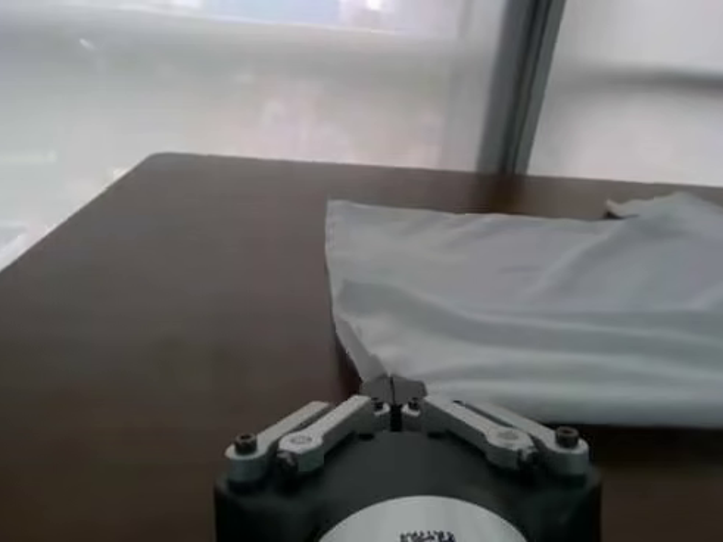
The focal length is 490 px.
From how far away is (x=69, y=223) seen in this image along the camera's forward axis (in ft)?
1.42

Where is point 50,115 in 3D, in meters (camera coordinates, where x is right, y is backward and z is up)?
(-0.483, -0.759, 0.241)

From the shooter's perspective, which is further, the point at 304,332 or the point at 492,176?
the point at 492,176

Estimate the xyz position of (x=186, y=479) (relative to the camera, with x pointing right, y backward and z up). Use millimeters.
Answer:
(-77, -213, -91)

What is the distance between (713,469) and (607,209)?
0.36 m

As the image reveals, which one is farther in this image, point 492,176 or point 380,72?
point 380,72

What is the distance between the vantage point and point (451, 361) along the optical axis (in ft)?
0.93

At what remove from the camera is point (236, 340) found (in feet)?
1.00

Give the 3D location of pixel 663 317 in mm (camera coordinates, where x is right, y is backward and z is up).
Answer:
(212, -333, -33)

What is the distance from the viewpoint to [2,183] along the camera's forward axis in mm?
799

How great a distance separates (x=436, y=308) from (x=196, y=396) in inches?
6.22

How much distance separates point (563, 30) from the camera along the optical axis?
78.8 centimetres

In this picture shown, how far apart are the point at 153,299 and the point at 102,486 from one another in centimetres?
15.2

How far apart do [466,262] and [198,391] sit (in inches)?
9.30

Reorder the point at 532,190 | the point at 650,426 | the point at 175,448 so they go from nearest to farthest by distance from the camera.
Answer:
the point at 175,448 → the point at 650,426 → the point at 532,190

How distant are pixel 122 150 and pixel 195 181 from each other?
33.3cm

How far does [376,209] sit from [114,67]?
0.52m

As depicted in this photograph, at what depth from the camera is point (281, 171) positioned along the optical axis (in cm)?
59.6

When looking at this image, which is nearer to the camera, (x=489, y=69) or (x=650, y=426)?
(x=650, y=426)

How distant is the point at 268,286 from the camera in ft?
1.19

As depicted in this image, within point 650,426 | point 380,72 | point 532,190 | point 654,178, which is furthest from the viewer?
point 654,178

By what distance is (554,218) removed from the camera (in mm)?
499

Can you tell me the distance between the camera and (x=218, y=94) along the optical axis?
769 mm
